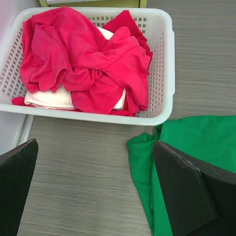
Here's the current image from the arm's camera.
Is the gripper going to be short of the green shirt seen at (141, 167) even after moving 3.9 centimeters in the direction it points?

yes

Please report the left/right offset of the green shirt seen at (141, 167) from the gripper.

right by 8.2 centimeters

